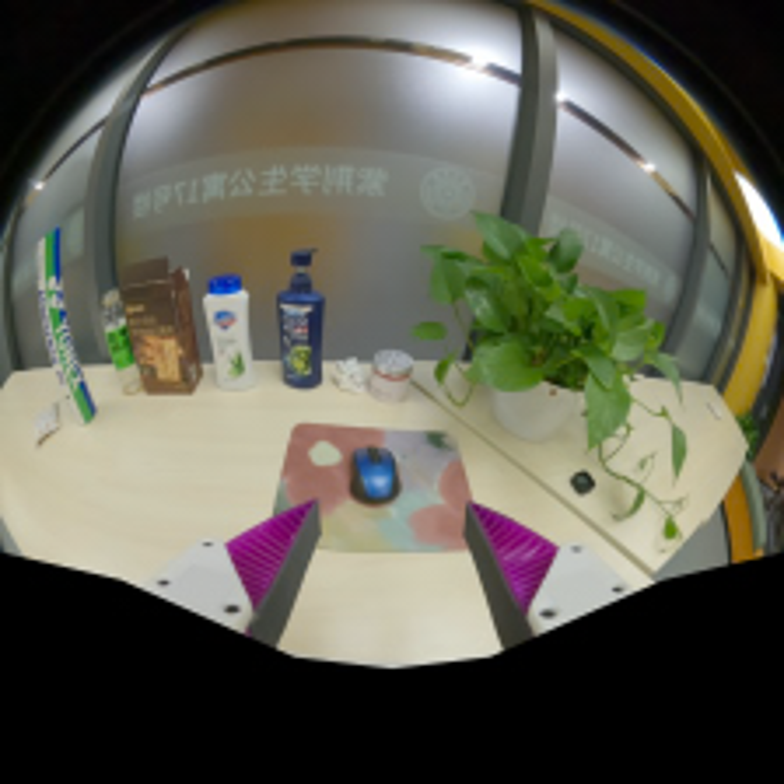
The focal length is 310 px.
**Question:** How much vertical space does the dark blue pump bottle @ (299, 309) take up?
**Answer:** About 22.6cm.

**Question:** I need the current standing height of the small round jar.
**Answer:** About 7.0cm.

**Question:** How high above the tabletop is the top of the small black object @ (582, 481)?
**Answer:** About 1.9cm.

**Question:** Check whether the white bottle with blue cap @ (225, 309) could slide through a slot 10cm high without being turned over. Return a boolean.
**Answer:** False

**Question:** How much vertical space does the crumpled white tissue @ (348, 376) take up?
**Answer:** About 3.6cm.

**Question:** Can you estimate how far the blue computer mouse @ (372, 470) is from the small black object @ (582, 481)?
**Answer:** About 33.9cm.

